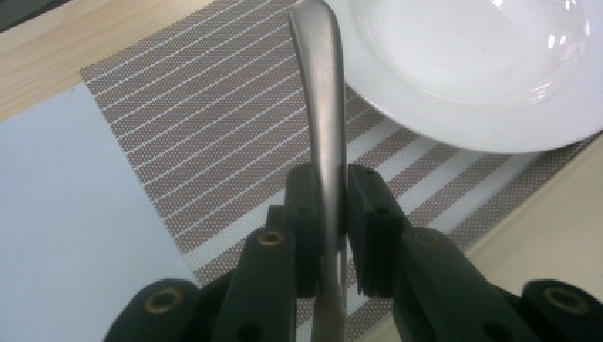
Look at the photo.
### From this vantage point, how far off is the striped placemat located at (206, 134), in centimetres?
19.6 centimetres

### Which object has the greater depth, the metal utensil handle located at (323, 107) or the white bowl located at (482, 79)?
The white bowl

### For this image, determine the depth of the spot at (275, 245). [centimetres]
6.8 centimetres

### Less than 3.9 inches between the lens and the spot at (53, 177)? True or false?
False

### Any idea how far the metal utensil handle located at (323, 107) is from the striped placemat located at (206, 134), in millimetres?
122 millimetres

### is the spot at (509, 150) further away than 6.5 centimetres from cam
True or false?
True

